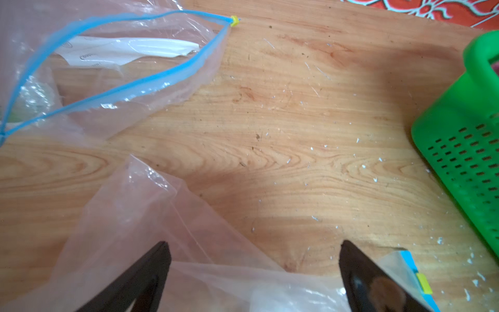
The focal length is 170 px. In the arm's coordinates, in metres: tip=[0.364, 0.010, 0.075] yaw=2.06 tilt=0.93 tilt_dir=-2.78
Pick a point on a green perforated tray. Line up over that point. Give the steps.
Green perforated tray: pixel (456, 129)
Going straight down, the gripper lands at: (241, 247)
Error right in the picture ~ 0.213 m
Error up in the picture ~ 0.098 m
Picture right, in the arm's axes = (cos(yaw), sin(yaw)) = (cos(2.06), sin(2.06)) = (-0.470, 0.883)
Picture up, in the arm's axes = (-sin(yaw), cos(yaw)) = (-0.883, -0.470)
Move = error right * picture right + error up * picture up = 0.213 * (-0.470, 0.883) + 0.098 * (-0.883, -0.470) = (-0.187, 0.142) m
Target = tip + move = (0.364, 0.010) + (-0.187, 0.142) = (0.177, 0.152) m
Distance to move = sqrt((-0.187)**2 + 0.142**2) = 0.235 m
Already lined up (within 0.02 m)? 0.235 >= 0.02, so no
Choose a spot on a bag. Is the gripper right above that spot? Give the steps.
Bag: pixel (97, 62)
Going straight down, the gripper lands at: (241, 247)
Error right in the picture ~ -0.165 m
Error up in the picture ~ 0.173 m
Picture right, in the arm's axes = (cos(yaw), sin(yaw)) = (cos(2.06), sin(2.06)) = (-0.470, 0.883)
Picture up, in the arm's axes = (-sin(yaw), cos(yaw)) = (-0.883, -0.470)
Move = error right * picture right + error up * picture up = -0.165 * (-0.470, 0.883) + 0.173 * (-0.883, -0.470) = (-0.075, -0.227) m
Target = tip + move = (0.364, 0.010) + (-0.075, -0.227) = (0.289, -0.217) m
Distance to move = sqrt((-0.075)**2 + (-0.227)**2) = 0.239 m
Lined up (within 0.02 m)? 0.239 >= 0.02, so no
